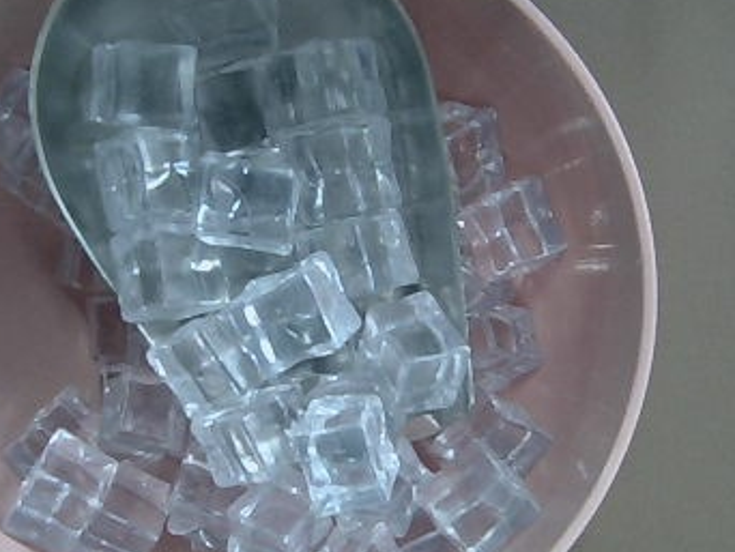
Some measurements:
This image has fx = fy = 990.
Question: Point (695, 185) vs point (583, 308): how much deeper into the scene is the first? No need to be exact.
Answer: 67 mm

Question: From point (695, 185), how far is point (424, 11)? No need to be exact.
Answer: 129 mm

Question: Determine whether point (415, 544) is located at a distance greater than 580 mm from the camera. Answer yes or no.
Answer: No

